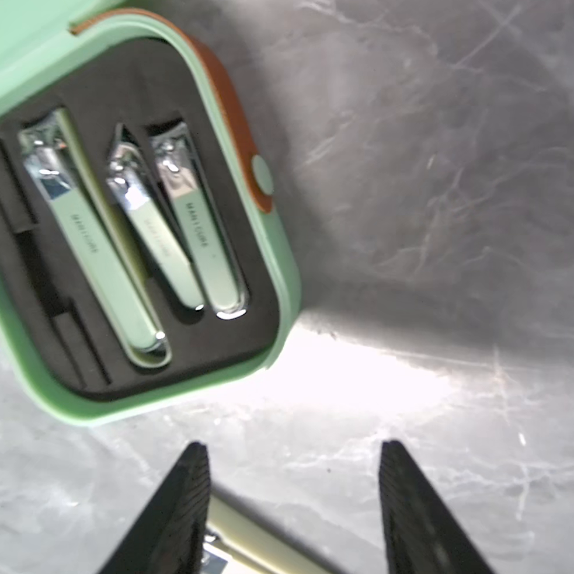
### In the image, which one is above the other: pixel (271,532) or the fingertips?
The fingertips.

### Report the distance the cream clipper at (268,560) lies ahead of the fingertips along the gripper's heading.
0.7 inches.

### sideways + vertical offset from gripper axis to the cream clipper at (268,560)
0.1 inches to the left, 3.0 inches down.

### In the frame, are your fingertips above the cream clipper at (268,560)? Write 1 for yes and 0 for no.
1.

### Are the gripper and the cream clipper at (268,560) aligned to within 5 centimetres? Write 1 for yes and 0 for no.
0

